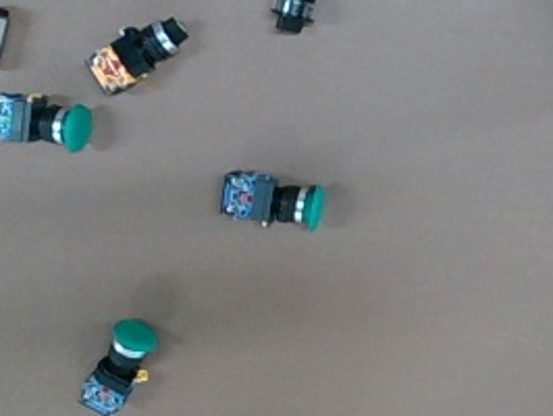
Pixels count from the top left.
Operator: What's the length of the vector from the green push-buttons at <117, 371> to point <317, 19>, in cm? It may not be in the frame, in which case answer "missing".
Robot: roughly 33.4 centimetres
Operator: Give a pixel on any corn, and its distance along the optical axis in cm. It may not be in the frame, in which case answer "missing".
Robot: missing
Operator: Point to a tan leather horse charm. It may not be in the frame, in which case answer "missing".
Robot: missing
